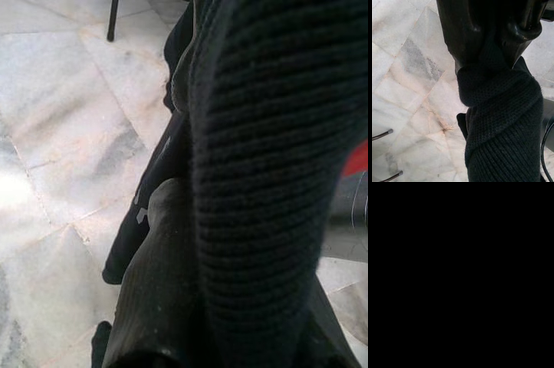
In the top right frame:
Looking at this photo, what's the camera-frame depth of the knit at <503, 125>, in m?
0.055 m
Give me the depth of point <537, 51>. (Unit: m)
0.734 m
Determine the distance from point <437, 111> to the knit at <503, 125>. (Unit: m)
0.882 m
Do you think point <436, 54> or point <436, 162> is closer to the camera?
point <436, 54>
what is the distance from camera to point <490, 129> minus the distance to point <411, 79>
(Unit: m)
-0.775 m
